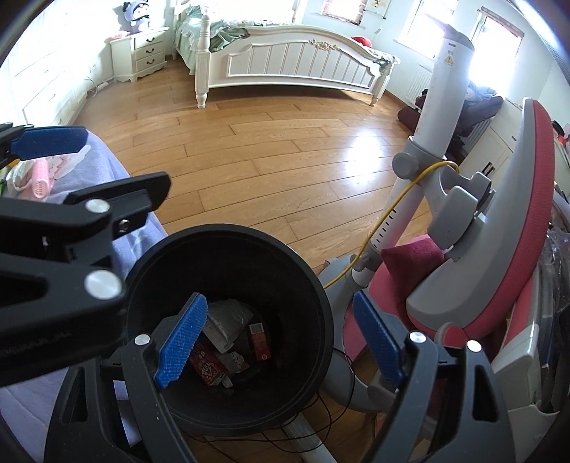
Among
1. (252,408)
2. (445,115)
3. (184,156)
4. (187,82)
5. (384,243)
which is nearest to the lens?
(252,408)

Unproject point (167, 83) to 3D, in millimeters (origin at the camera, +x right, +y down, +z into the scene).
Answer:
(-1046, -1442, 1477)

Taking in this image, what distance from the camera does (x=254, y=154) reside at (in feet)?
3.46

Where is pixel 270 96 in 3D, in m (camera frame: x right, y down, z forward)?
(-0.073, -1.131, 1.502)

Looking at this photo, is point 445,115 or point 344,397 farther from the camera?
point 344,397

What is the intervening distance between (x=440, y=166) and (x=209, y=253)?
41.4cm

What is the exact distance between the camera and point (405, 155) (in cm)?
30.6

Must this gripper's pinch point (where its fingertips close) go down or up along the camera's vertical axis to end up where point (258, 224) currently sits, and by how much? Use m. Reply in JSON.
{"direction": "up", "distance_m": 0.086}

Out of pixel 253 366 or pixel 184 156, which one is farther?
pixel 184 156

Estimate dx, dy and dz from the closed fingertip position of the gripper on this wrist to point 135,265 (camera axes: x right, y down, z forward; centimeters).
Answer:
(-18.2, -0.1, 10.2)

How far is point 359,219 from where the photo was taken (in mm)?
956

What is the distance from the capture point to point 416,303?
0.28 meters

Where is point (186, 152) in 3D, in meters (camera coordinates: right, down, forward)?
(-0.470, -0.428, 0.978)

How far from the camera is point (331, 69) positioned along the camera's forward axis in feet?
4.65

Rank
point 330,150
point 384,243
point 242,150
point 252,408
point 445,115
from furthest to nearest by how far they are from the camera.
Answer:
point 330,150 > point 242,150 > point 384,243 > point 445,115 > point 252,408

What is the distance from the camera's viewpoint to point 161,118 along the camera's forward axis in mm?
1131

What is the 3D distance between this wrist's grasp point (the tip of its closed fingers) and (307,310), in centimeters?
18.0

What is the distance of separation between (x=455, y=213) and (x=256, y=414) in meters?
0.35

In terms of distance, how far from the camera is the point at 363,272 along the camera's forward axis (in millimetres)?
572

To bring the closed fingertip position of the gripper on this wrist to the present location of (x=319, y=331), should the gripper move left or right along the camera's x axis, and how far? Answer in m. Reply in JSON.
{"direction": "right", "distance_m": 0.049}

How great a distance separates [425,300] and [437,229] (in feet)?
0.35

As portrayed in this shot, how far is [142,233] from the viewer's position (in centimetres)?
24.1

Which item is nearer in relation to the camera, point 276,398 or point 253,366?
point 276,398

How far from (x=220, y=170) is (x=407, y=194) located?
0.81 meters

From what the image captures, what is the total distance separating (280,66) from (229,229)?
1.58 meters

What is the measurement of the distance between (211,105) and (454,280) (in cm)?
162.4

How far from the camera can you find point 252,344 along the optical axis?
43.5 cm
